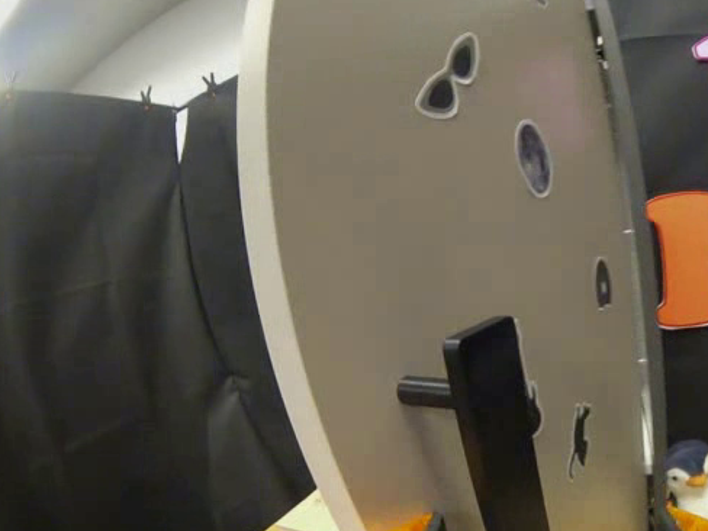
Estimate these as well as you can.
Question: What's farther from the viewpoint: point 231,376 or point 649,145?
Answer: Point 231,376.

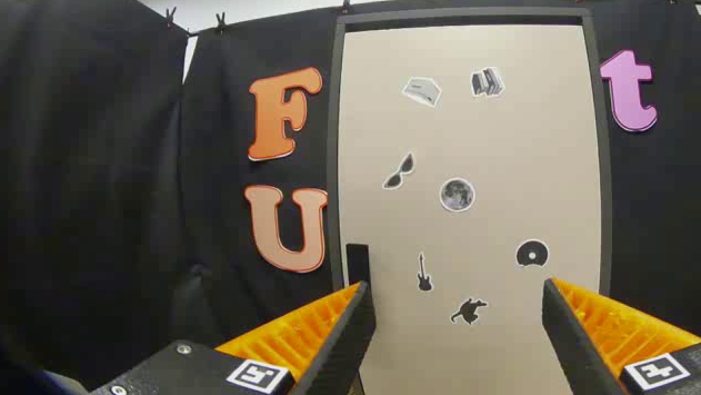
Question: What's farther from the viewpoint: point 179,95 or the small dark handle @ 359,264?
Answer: Point 179,95.

